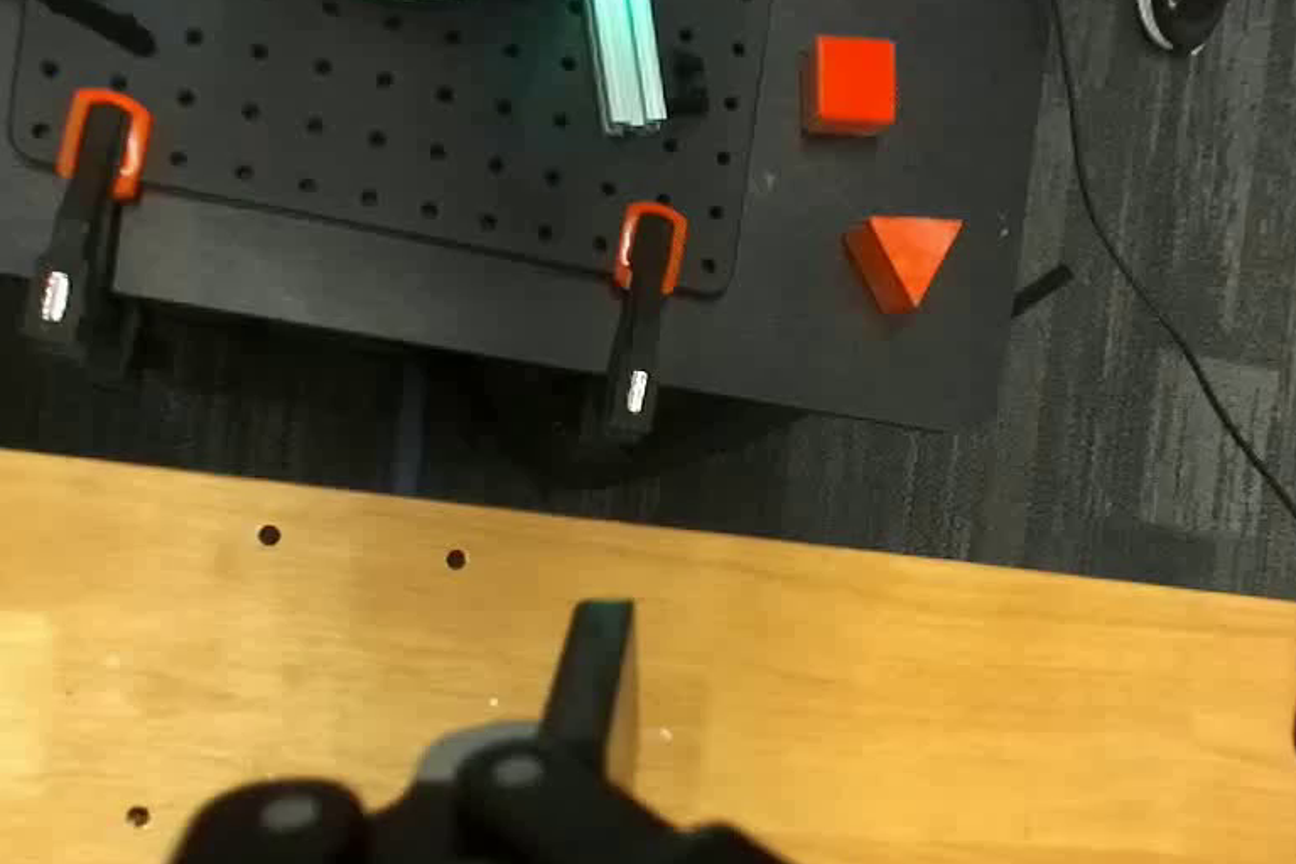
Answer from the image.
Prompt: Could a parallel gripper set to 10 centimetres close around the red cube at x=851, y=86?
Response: yep

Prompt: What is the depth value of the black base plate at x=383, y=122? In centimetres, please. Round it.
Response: about 53 centimetres

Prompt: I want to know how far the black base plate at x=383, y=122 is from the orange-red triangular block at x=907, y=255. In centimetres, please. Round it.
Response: about 24 centimetres

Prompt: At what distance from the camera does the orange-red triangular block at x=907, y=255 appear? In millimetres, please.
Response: about 567 millimetres

